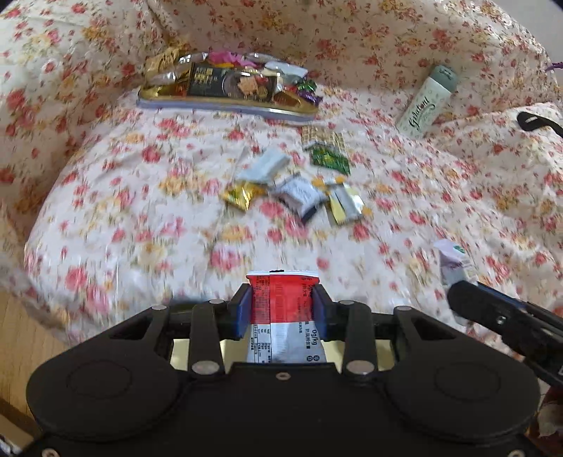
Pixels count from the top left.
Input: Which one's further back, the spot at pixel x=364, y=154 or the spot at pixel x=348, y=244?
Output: the spot at pixel x=364, y=154
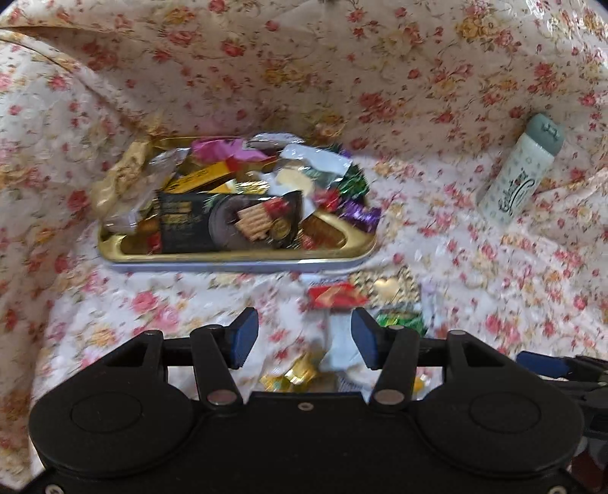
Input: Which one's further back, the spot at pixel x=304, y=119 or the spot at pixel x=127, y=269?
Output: the spot at pixel x=304, y=119
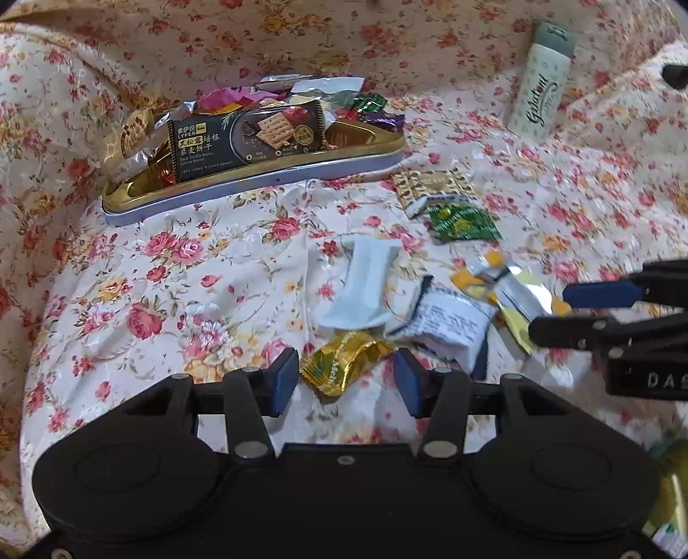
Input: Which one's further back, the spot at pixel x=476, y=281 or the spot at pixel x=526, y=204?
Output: the spot at pixel x=526, y=204
